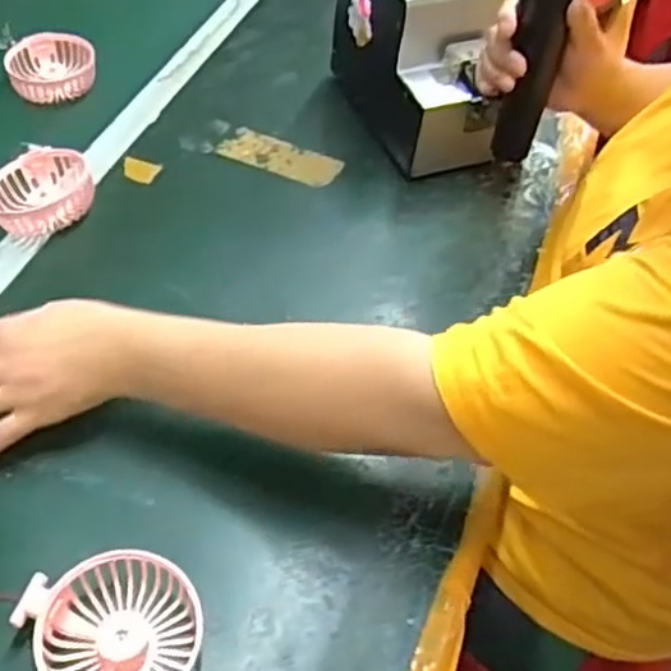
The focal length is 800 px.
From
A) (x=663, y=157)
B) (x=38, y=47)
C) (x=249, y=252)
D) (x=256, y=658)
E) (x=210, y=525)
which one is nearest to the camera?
(x=256, y=658)

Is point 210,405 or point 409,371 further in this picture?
point 210,405

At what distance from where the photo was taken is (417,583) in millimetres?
496

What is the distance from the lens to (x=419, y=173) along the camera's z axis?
0.722 meters

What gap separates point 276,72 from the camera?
33.21 inches

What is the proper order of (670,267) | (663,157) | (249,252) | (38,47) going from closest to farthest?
(670,267) < (663,157) < (249,252) < (38,47)

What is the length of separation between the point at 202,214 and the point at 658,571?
0.467m

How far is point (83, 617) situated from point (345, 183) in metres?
0.436

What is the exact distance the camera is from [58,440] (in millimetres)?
528

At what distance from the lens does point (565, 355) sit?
0.405m

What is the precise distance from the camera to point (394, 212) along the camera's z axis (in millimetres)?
717

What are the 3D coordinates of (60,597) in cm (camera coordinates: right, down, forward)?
(-15.8, 15.1, 45.3)

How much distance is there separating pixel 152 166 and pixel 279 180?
11.4 centimetres

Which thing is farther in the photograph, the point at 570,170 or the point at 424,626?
the point at 570,170

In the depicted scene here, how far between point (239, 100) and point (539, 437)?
1.656ft

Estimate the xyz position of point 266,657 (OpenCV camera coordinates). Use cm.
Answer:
(-4.0, 18.7, 46.3)

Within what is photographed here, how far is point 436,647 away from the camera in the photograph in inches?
18.63

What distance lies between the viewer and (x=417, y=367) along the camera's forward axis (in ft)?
1.413

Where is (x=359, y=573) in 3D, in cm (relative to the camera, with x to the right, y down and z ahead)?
(1.5, 14.7, 49.8)

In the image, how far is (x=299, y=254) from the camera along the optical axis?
70.0 cm

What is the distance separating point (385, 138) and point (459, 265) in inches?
6.78

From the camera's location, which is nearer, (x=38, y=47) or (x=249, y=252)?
(x=249, y=252)

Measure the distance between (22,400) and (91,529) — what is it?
0.301 feet
